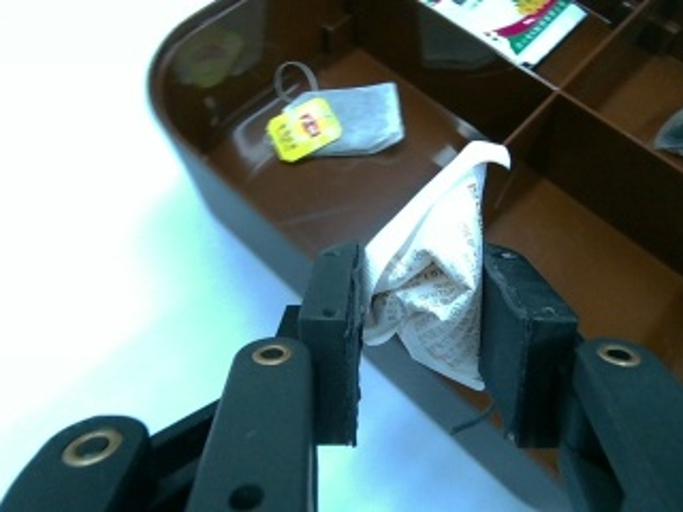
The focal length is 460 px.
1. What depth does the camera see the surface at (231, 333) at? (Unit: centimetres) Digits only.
20.0
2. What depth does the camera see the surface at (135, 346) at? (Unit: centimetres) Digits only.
19.9
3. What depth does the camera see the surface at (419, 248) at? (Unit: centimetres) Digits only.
9.1
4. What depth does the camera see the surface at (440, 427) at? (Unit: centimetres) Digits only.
18.0
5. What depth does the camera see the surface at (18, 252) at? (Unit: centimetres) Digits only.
21.8
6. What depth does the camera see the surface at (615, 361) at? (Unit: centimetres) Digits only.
6.4
